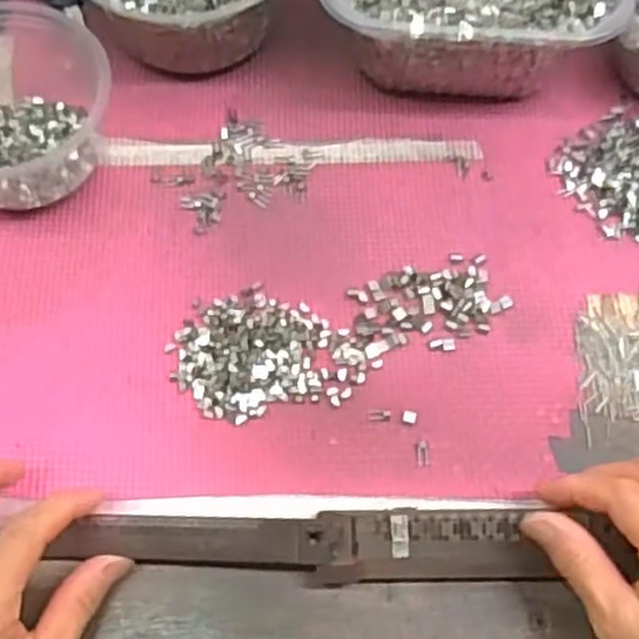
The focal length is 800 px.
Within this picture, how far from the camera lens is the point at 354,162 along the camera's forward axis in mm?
488

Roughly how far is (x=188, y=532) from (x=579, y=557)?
17.8 centimetres

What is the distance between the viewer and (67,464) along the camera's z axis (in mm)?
401

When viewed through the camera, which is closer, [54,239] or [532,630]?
[532,630]

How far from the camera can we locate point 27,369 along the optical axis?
0.425 meters

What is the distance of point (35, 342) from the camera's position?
433 mm

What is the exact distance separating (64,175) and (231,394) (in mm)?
162

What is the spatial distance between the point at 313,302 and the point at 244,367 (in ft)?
0.179

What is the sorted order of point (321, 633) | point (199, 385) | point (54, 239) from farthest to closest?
point (54, 239) → point (199, 385) → point (321, 633)

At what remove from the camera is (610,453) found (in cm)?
40.6

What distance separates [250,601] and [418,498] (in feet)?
0.320

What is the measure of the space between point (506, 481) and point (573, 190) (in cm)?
18.4

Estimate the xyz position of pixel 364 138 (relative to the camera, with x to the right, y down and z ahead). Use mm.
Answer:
(28, -110, 498)

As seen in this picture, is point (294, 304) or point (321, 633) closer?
point (321, 633)

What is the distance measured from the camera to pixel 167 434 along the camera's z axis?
0.409m

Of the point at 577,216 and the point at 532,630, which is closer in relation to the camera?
the point at 532,630

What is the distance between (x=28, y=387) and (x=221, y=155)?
177 millimetres

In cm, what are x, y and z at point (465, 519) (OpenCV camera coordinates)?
(7.0, 9.6, 37.8)

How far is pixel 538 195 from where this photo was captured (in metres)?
0.478

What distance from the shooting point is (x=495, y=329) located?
43.7 cm

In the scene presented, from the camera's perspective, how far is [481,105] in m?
0.508

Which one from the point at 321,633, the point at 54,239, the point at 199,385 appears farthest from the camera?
the point at 54,239

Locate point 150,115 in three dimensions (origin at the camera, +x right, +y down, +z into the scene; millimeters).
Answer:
(-102, -123, 498)
